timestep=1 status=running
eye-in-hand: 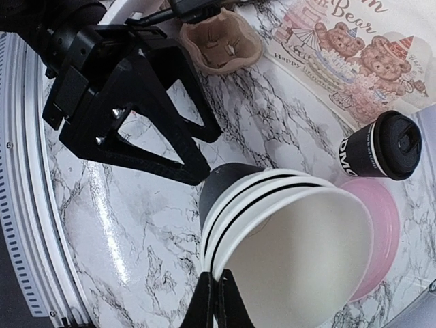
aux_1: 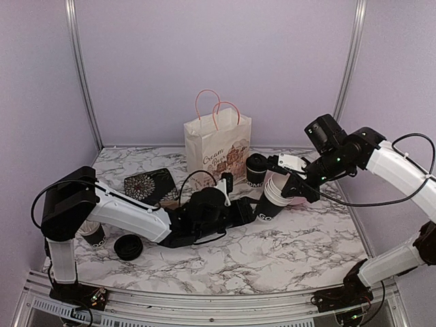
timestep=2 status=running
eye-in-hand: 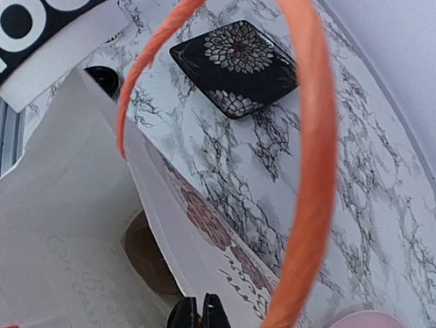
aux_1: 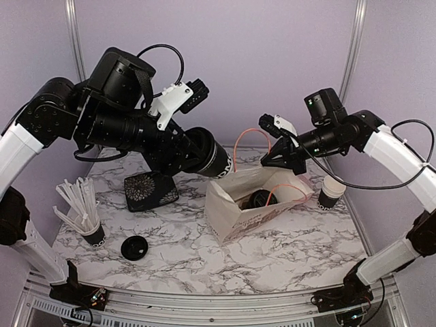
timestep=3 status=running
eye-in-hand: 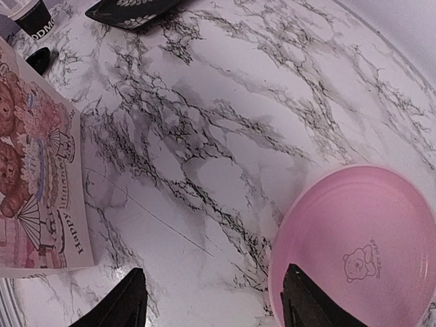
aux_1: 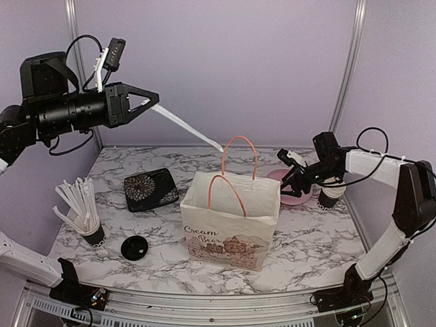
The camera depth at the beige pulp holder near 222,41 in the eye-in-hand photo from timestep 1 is 33.6 centimeters.
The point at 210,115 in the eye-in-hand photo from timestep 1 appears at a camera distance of 18.3 centimeters.
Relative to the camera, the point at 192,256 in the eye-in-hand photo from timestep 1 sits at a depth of 29.4 centimeters.
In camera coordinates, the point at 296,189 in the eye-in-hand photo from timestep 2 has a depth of 44.6 centimeters.
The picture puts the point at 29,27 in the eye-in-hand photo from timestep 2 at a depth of 7.4 centimeters.
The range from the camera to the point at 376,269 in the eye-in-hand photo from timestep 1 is 30.6 centimeters.
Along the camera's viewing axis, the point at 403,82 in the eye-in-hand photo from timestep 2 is 54.8 centimeters out.
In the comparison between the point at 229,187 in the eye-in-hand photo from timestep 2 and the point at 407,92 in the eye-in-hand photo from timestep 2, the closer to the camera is the point at 229,187 in the eye-in-hand photo from timestep 2.
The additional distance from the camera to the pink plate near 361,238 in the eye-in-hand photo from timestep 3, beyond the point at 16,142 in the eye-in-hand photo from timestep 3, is 4.1 centimeters.
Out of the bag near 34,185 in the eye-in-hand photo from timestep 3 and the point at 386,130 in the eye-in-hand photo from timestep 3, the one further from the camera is the point at 386,130 in the eye-in-hand photo from timestep 3.
